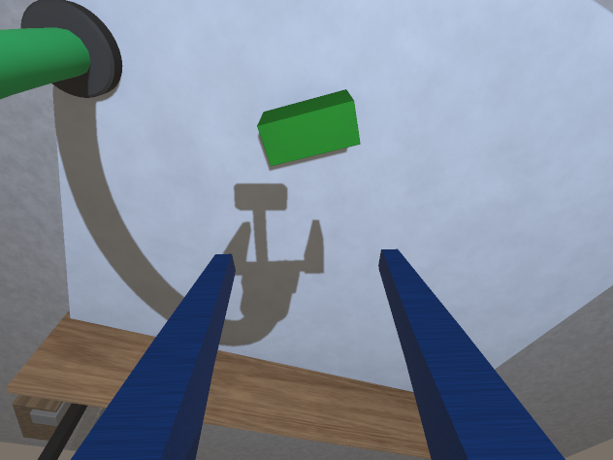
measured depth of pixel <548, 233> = 0.477m
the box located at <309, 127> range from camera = 0.312m
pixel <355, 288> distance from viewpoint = 0.545m
